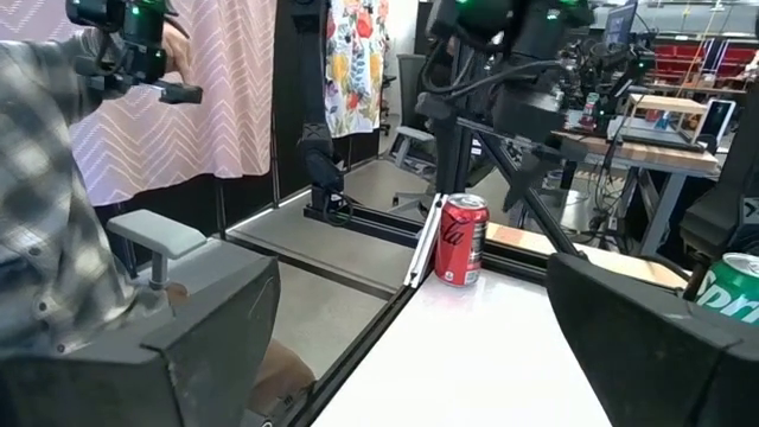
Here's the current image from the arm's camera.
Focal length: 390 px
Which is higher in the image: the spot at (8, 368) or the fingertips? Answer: The fingertips.
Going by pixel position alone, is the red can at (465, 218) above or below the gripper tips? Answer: Above.
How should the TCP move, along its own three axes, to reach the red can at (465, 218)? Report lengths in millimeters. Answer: right: 103; down: 129; forward: 375
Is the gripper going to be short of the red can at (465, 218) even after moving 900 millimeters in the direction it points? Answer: No.
